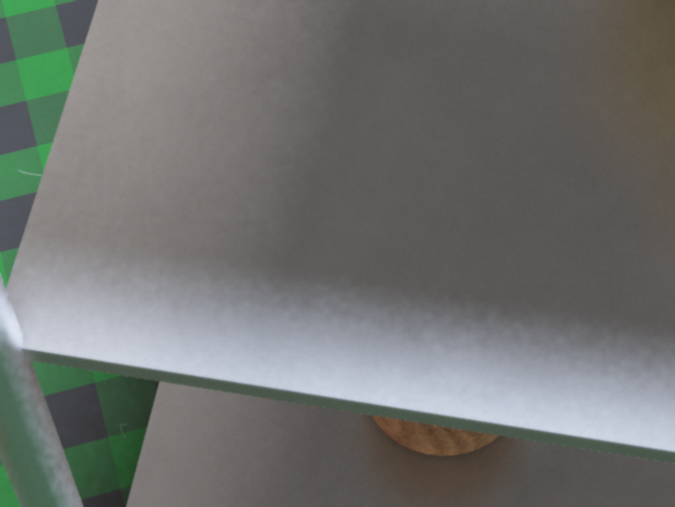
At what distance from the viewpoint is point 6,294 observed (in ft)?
1.364

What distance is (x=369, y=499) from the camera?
0.605 m

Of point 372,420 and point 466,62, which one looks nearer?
point 466,62

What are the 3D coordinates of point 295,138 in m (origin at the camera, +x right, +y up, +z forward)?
(-0.010, 0.028, 0.460)

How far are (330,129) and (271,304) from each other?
0.050 m

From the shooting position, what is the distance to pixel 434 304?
435mm

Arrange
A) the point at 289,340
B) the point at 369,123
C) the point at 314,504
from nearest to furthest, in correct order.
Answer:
the point at 289,340, the point at 369,123, the point at 314,504

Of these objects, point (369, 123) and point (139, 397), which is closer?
point (369, 123)

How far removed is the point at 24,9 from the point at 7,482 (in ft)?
0.636

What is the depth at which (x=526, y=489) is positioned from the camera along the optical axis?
0.606 m

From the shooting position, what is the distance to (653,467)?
0.608 m

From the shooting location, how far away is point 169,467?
613mm

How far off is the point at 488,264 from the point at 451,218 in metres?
0.015

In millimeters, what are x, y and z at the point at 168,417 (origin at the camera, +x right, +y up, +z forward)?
(-55, -53, 622)

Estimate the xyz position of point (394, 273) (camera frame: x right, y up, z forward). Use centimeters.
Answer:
(1.3, -0.5, 44.0)

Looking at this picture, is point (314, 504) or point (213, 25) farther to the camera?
point (314, 504)

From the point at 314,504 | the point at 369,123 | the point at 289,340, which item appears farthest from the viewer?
the point at 314,504

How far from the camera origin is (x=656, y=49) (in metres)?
0.471

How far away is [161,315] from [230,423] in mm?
189

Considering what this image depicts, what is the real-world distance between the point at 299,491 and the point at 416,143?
7.23 inches

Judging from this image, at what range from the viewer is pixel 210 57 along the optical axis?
1.552ft

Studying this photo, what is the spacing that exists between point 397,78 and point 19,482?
5.50 inches

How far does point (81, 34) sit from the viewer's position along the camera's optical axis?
0.711 meters
